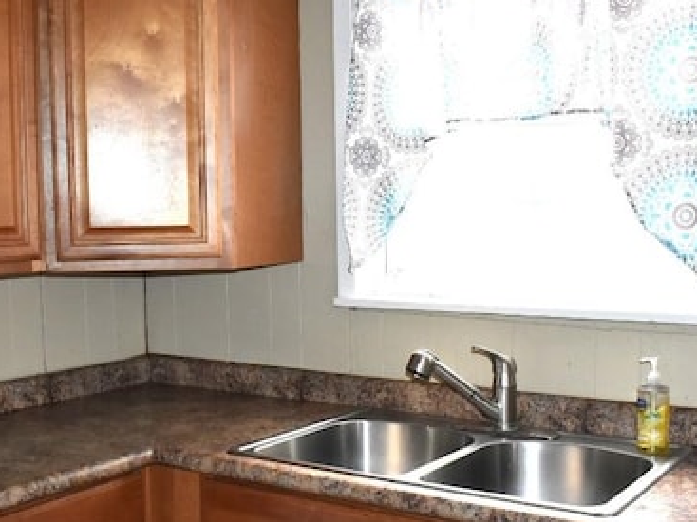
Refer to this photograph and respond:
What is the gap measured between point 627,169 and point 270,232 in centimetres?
89

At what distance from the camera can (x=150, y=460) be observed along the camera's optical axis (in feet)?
7.22

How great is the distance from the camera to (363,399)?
8.57ft

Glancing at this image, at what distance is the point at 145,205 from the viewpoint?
2404 millimetres

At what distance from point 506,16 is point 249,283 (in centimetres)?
100

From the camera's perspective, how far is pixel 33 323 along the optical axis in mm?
2667

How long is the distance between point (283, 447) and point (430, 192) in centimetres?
72

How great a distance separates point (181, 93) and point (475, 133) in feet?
2.28

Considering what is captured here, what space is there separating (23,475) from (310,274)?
0.99 meters

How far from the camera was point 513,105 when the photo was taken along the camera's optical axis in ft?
7.64

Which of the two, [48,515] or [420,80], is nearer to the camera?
[48,515]

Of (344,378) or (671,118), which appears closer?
(671,118)

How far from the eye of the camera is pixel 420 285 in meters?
2.56

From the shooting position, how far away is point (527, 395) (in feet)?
7.78

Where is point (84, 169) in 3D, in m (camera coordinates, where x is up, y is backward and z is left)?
(0.21, -2.35, 0.61)

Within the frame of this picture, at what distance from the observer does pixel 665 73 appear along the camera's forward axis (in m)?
2.14

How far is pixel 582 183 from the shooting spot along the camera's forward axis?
230 centimetres

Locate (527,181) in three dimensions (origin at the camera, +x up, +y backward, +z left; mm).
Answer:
(183, -2374, -410)

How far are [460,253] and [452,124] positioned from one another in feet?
1.02

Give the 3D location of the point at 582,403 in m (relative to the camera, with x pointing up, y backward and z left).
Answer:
(-0.32, -2.30, -0.53)

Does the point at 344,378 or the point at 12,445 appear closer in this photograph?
the point at 12,445
